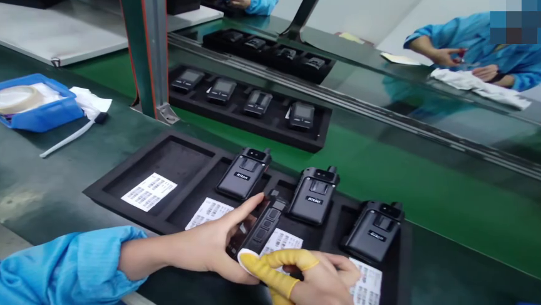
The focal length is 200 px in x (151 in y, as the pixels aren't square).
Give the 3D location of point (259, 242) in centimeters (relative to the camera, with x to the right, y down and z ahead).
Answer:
(-1.0, 12.8, 21.1)

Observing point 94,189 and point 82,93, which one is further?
point 82,93

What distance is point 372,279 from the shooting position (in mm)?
326

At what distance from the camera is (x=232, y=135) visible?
0.463 meters

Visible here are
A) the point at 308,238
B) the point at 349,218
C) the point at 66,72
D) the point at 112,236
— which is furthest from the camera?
the point at 66,72

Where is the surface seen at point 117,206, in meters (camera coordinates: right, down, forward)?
(-0.217, 0.100, 0.235)

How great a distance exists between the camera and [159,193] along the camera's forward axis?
29.0 centimetres

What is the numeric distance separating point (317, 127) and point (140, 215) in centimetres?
48.6

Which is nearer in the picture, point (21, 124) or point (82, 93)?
point (21, 124)

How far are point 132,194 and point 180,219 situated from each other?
0.314ft

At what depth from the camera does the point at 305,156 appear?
1.737 feet

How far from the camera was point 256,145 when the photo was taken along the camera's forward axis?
1.557 feet

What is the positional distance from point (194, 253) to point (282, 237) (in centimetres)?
17.1

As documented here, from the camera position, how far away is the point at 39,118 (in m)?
0.272

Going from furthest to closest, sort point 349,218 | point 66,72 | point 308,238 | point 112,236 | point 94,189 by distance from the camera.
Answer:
1. point 66,72
2. point 349,218
3. point 308,238
4. point 94,189
5. point 112,236

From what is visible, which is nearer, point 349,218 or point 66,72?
point 349,218

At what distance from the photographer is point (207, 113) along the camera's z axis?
1.576ft

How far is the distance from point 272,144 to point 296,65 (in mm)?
534

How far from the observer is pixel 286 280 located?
0.555 feet

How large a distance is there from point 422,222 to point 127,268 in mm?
1032

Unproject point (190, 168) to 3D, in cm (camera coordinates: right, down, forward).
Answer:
(-14.3, 3.6, 34.5)

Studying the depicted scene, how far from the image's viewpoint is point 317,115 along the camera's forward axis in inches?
24.44

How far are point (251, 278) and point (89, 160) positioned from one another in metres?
0.363
